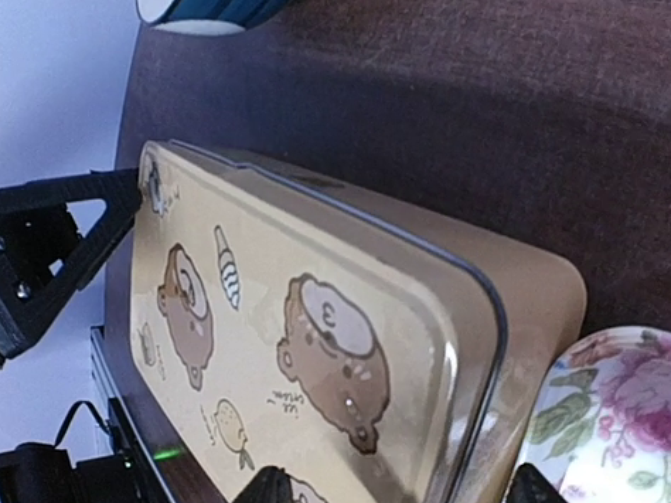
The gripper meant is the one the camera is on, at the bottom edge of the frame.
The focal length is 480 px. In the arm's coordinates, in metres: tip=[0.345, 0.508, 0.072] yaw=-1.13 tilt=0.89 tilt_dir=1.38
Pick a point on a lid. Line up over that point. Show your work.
Lid: pixel (317, 345)
Where the gripper would land: (397, 489)
Offset right in the image: about -0.019 m
Offset up in the image: about 0.031 m
Image right, in the arm's axes = (cos(yaw), sin(yaw)) = (cos(-1.13), sin(-1.13)) = (0.427, -0.904)
Image up, in the arm's axes = (-sin(yaw), cos(yaw)) = (0.904, 0.427)
Move = offset right * image right + offset up * image up = -0.019 * (0.427, -0.904) + 0.031 * (0.904, 0.427) = (0.020, 0.030) m
Target = tip + move = (0.345, 0.508) + (0.020, 0.030) = (0.365, 0.538) m
Distance to move = sqrt(0.020^2 + 0.030^2) = 0.036 m
Lined up before moving (within 0.02 m)? 0.036 >= 0.02, so no
